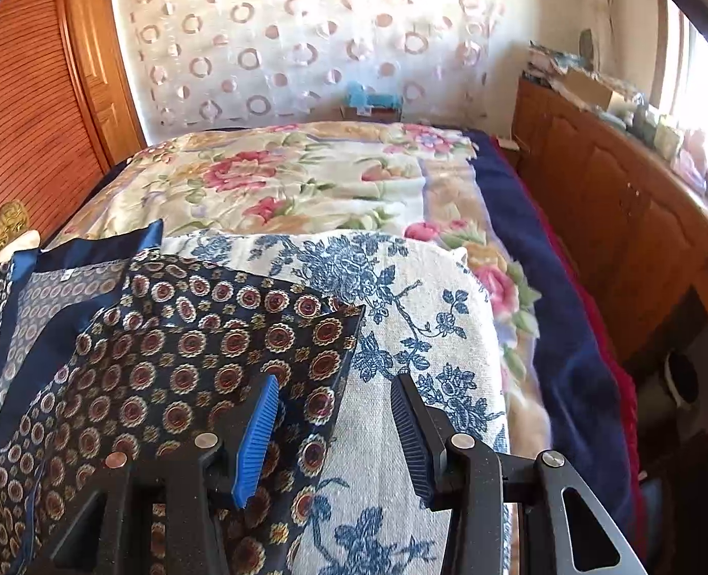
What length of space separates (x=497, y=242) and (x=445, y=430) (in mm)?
634

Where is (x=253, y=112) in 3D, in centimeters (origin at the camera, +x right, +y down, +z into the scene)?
(-58.4, -106.2, 164.5)

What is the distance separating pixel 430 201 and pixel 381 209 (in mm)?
132

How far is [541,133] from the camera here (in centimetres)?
135.4

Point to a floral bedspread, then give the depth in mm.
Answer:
(296,179), 802 mm

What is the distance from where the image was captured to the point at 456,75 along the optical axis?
4.792ft

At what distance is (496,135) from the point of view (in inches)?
67.43

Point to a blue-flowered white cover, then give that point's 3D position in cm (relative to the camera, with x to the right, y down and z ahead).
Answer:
(413, 342), at (3.4, 3.1, 17.8)

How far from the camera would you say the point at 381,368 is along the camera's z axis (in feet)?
0.545

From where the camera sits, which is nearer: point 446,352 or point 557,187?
point 446,352

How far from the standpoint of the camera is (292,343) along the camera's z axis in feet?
0.541

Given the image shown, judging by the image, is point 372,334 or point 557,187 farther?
point 557,187

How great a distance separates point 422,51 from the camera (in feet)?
4.529

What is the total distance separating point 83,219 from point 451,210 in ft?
3.259

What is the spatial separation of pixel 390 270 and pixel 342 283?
0.035 m

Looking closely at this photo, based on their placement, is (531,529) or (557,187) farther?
(557,187)

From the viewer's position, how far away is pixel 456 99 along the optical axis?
5.148 feet

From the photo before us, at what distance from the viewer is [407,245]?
231 millimetres

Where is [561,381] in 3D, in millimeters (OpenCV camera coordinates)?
(323, 139, 403)
